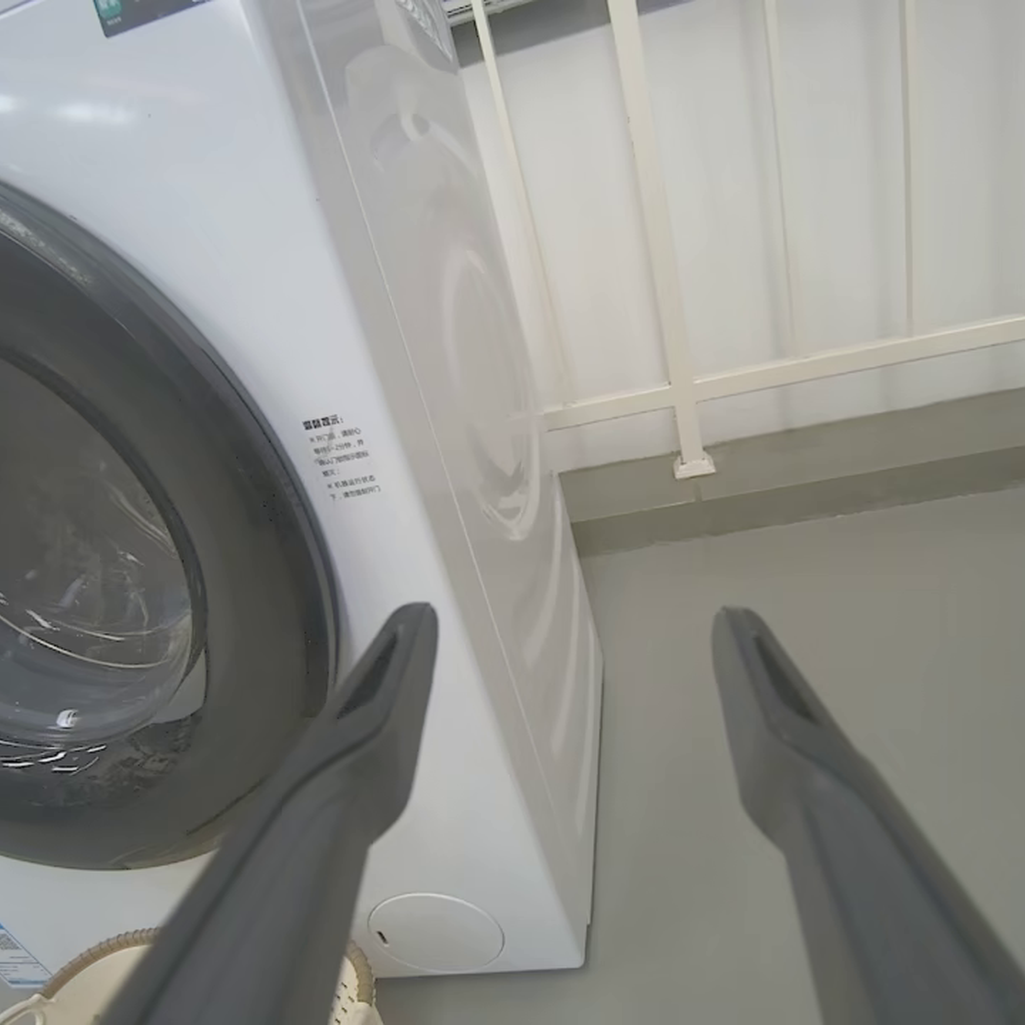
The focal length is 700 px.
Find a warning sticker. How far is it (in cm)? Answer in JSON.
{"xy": [336, 439], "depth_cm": 37.2}
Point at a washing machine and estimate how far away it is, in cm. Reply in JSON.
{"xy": [90, 396], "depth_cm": 36.9}
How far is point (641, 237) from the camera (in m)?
1.21
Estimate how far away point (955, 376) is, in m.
1.32
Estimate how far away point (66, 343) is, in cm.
34.9
